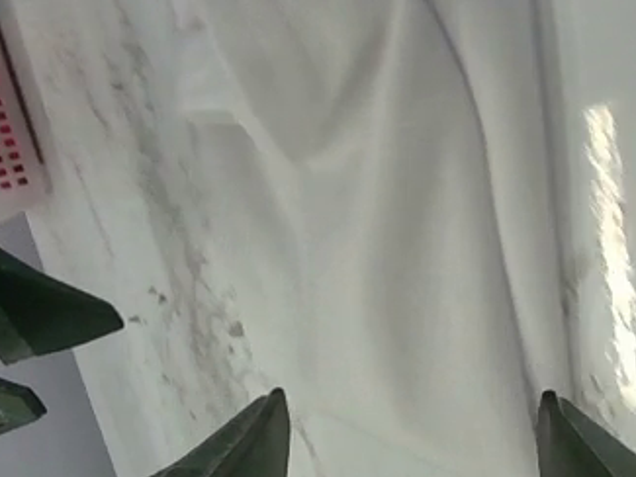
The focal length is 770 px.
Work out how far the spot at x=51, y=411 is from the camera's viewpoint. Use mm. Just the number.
894
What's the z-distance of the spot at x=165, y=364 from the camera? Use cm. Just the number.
55.4
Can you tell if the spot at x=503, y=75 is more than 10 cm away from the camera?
yes
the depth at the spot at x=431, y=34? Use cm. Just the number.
20.0
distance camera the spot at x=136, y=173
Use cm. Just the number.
47.8
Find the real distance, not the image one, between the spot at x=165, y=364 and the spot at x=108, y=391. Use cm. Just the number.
22.4
